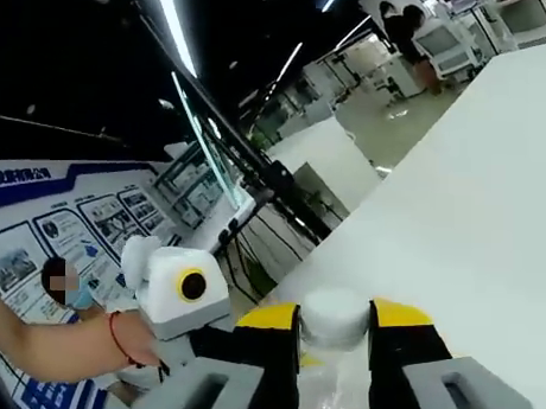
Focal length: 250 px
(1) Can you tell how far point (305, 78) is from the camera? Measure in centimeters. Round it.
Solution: 465 centimeters or so.
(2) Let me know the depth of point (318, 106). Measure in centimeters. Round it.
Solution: The depth is 259 centimeters.
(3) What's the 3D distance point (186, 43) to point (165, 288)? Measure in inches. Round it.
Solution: Around 126 inches.
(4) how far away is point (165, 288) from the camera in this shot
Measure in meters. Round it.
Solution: Estimated at 0.16 meters.
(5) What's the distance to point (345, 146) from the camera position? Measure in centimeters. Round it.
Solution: Close to 182 centimeters.
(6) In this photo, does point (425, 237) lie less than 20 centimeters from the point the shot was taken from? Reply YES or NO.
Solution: NO.
